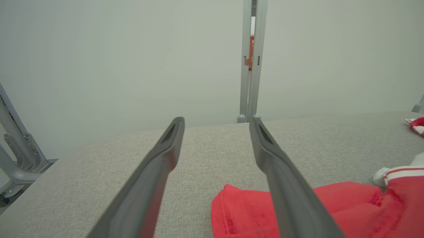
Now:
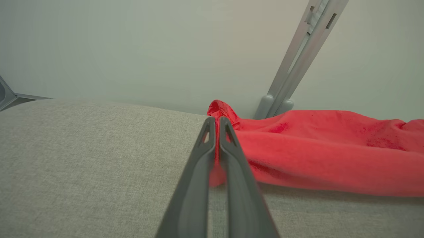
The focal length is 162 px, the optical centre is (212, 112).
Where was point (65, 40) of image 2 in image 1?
[95, 110]
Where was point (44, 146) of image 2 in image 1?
[115, 150]
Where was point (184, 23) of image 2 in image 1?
[173, 83]
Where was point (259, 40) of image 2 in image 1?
[222, 81]
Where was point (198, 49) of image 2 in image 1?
[185, 95]
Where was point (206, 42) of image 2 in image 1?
[190, 90]
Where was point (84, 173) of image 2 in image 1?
[140, 154]
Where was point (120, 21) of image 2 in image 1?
[133, 90]
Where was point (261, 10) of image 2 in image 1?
[217, 65]
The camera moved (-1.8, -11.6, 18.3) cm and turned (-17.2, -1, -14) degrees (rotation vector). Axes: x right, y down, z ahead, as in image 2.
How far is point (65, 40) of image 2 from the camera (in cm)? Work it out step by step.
Same point in image 1: (95, 110)
Lens distortion: too large to triangulate
Depth ≈ 45.2 cm
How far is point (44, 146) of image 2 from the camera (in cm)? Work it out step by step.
Same point in image 1: (115, 150)
Lens distortion: too large to triangulate
Depth ≈ 17.7 cm
